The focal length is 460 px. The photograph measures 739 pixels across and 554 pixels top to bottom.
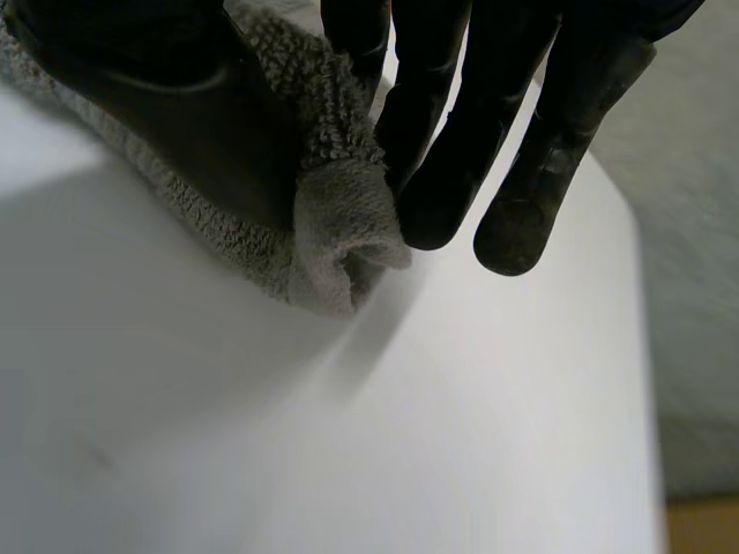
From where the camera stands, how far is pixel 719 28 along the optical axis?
50.2 centimetres

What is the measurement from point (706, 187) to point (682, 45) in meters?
0.181

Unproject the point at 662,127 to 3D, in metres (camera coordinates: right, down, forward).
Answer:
(0.376, -0.185, 0.571)

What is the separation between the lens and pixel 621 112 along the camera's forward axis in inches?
22.84

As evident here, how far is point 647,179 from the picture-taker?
0.608m

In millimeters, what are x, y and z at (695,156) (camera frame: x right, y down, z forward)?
(419, -148, 572)

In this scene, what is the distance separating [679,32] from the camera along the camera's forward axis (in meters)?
0.518

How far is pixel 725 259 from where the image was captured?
61.9 centimetres

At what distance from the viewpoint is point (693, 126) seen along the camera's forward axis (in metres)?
0.556

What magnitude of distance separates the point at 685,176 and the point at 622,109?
121 millimetres

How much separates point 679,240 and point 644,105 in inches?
7.81

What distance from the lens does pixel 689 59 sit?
1.726 feet

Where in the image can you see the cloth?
(329,218)

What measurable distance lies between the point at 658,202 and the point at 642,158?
67mm

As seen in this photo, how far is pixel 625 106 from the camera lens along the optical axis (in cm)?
57.6
